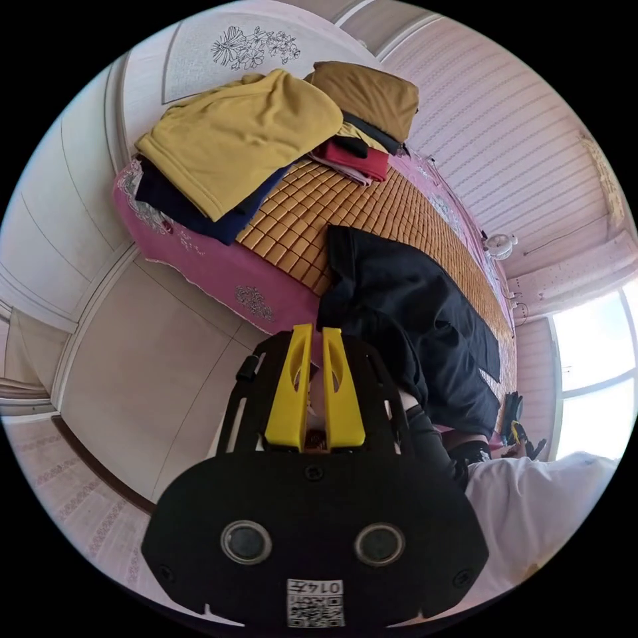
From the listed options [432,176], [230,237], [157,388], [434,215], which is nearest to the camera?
[230,237]

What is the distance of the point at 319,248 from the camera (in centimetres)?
38.8

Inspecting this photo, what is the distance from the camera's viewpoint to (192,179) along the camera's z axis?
0.601 feet

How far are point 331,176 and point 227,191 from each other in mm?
417

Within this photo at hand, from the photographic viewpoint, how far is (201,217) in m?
0.250

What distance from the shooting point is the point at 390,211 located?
1.893ft

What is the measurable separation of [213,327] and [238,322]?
12.2 cm

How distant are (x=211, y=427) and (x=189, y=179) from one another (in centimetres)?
90.2

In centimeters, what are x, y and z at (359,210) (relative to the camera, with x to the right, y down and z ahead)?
(11.6, -33.9, 48.8)

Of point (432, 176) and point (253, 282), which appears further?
point (432, 176)

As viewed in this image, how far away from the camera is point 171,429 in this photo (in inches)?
23.63

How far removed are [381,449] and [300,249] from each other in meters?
0.374

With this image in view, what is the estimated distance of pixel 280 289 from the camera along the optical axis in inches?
14.82

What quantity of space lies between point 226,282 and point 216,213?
24.6 centimetres

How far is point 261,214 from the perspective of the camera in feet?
1.132

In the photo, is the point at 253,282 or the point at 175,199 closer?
the point at 175,199

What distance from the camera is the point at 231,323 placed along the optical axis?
0.840 metres

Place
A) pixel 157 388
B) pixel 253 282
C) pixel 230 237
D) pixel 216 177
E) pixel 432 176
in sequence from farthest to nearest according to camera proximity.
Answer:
pixel 432 176 > pixel 157 388 > pixel 253 282 > pixel 230 237 > pixel 216 177

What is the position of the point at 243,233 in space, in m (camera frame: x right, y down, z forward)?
(-0.151, -0.178, 0.322)

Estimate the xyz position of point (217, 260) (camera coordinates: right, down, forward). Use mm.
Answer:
(-232, -144, 370)

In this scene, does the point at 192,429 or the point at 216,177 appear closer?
the point at 216,177

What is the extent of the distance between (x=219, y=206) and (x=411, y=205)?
812 millimetres

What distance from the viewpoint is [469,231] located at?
1.156 meters
